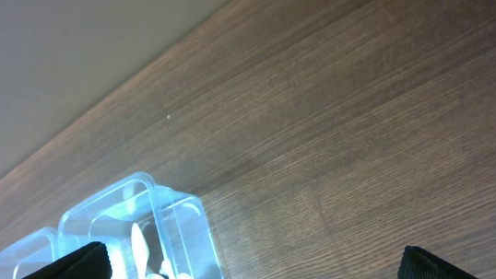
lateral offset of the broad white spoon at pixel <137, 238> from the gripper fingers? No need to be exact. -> 6 inches to the left.
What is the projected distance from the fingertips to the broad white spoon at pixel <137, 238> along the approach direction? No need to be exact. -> 9 inches.
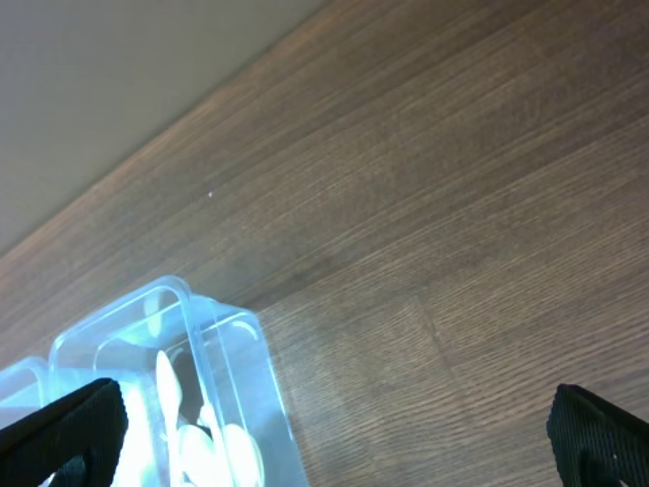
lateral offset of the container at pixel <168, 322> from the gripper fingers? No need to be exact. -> 6 inches to the left.
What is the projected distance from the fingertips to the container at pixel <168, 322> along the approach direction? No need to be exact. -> 9 inches.
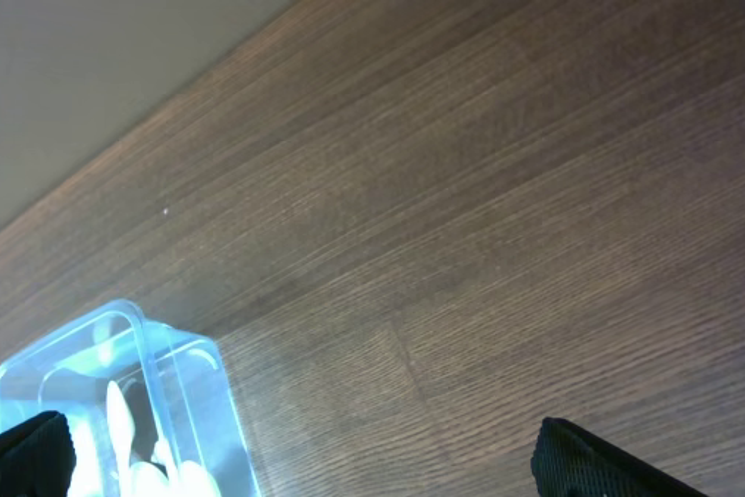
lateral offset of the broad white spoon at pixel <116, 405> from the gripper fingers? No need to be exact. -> 6 inches to the left.
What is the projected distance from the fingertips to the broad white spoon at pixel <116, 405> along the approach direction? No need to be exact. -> 9 inches.
